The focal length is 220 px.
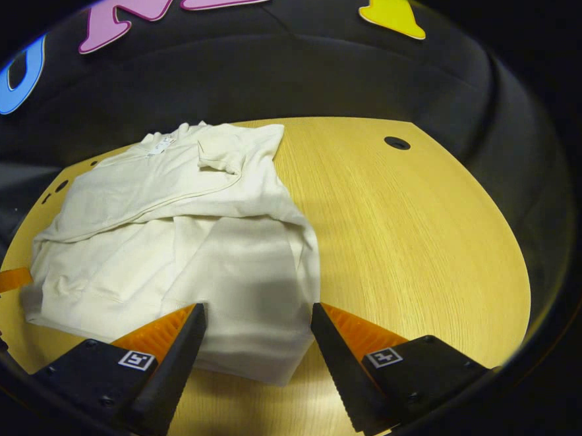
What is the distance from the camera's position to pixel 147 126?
1.012 feet

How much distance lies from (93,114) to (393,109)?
634 millimetres

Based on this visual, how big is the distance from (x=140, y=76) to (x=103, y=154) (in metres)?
0.229

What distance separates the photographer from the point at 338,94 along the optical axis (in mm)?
332

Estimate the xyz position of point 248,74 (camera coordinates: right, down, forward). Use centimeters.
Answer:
(-5.8, -27.9, 27.6)

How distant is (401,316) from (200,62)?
17.67 inches

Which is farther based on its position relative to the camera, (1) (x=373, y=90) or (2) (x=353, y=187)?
(1) (x=373, y=90)

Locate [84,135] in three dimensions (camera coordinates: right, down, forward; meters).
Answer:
(-0.447, -0.220, 0.262)

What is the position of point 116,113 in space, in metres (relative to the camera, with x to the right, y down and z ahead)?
(-0.329, -0.242, 0.259)

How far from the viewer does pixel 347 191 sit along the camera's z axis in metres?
0.211

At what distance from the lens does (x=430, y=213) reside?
0.191 m

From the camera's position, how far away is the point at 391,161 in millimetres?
255

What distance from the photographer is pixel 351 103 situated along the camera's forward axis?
351 mm

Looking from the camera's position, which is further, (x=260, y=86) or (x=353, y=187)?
(x=260, y=86)

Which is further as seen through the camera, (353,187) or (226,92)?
(226,92)

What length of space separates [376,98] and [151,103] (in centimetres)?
43.7

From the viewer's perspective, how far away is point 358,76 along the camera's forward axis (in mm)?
300

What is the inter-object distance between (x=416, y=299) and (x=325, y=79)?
1.287 feet

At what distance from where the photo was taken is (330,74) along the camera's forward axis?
296 mm

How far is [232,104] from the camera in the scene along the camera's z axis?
320mm

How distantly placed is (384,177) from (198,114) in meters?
0.334
